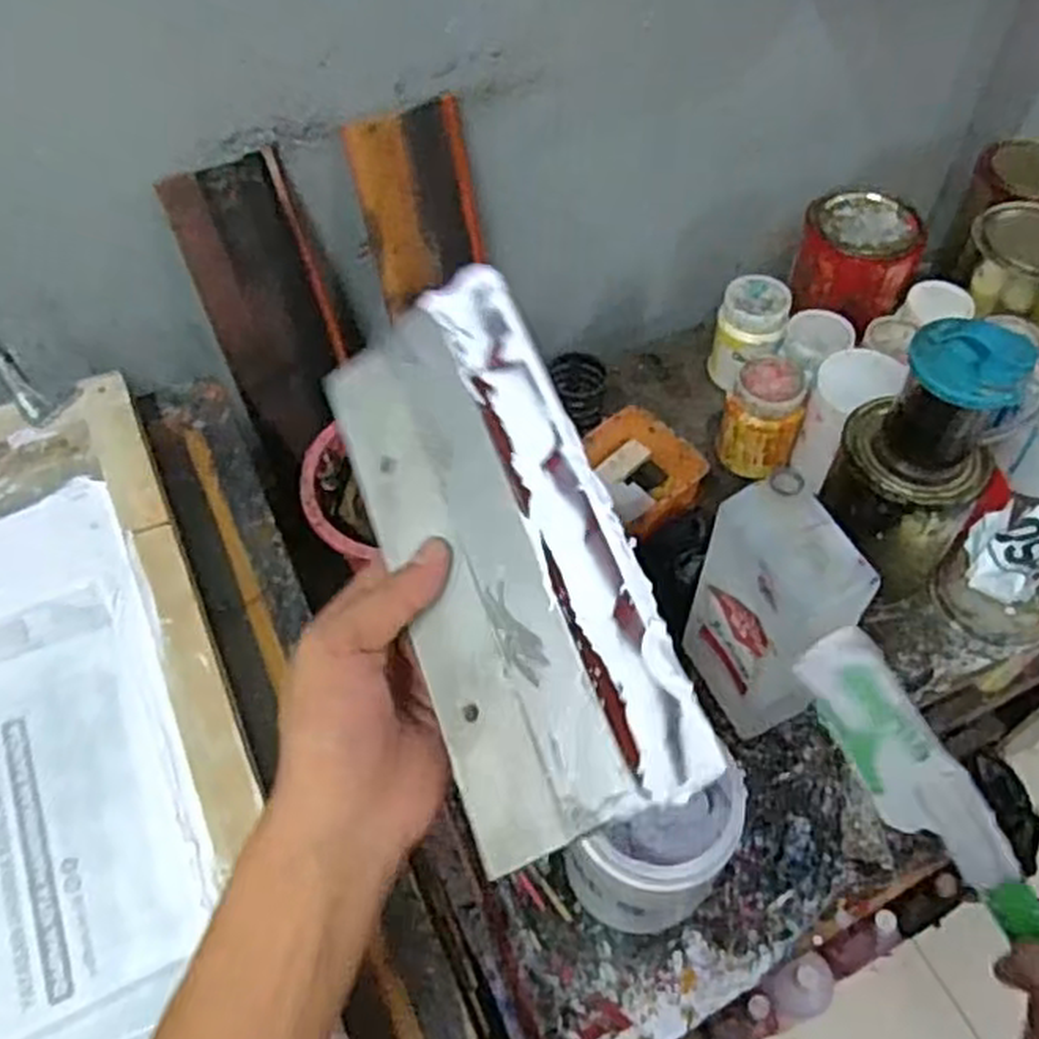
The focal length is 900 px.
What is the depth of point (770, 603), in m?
0.59
